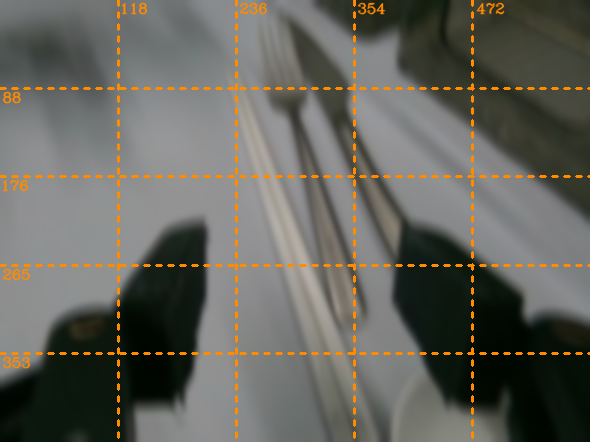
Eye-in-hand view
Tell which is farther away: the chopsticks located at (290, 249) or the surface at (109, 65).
the surface at (109, 65)
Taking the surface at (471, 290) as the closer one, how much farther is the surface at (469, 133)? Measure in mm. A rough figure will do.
144 millimeters
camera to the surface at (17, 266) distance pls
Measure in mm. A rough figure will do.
188 millimeters
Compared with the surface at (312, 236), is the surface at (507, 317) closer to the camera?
yes
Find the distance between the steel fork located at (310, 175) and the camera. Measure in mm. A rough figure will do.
204 millimeters
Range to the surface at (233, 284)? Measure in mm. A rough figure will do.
175 millimeters
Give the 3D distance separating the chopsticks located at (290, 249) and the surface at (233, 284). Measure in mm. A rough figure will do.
30 millimeters
